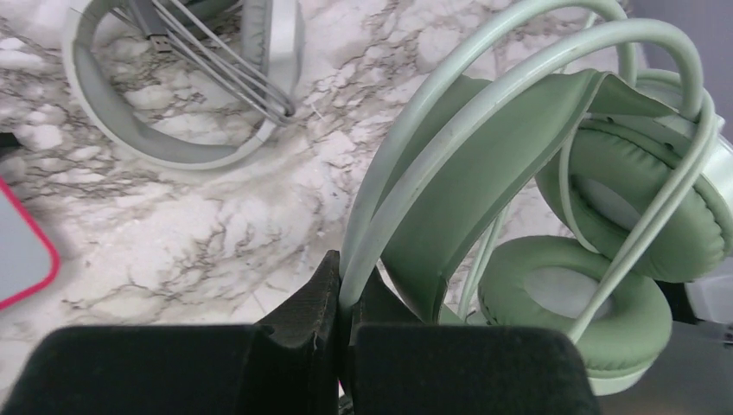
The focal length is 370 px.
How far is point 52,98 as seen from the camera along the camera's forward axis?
0.328 m

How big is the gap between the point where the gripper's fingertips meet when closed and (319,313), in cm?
6.5

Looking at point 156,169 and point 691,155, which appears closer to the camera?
point 691,155

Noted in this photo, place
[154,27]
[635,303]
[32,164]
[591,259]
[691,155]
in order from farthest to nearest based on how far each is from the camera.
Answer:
1. [32,164]
2. [154,27]
3. [591,259]
4. [635,303]
5. [691,155]

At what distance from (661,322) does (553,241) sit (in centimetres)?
6.8

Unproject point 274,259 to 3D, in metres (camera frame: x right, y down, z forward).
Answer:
(-0.101, 0.051, 0.397)

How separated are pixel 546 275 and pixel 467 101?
16.4 centimetres

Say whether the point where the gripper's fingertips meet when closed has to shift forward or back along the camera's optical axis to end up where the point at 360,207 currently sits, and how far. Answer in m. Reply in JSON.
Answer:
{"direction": "back", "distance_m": 0.045}

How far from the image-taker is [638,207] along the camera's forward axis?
16.8 cm

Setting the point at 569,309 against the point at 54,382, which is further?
the point at 569,309

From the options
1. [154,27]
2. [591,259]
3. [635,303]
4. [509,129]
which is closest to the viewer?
[509,129]

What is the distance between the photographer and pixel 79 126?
335 mm

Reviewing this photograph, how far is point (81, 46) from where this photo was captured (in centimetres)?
29.3

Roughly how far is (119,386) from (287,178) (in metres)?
0.382

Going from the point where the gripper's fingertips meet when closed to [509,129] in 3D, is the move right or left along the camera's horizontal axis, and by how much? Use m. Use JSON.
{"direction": "right", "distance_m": 0.046}

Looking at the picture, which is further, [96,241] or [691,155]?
[96,241]

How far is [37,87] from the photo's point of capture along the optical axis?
1.066 feet

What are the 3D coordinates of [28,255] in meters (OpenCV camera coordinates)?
(-0.271, 0.035, 0.294)

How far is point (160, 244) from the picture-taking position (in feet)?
1.173

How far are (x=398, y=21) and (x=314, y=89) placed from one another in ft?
0.466

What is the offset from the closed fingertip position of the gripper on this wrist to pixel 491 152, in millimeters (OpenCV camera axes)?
(41, -35, -45)

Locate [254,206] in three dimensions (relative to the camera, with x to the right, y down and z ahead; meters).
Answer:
(-0.121, -0.006, 0.390)

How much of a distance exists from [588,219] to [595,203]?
1.2cm

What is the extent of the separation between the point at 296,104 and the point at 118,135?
0.172m

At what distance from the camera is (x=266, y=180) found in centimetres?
39.5

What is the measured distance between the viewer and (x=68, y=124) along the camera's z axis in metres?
0.332

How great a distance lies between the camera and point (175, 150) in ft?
1.079
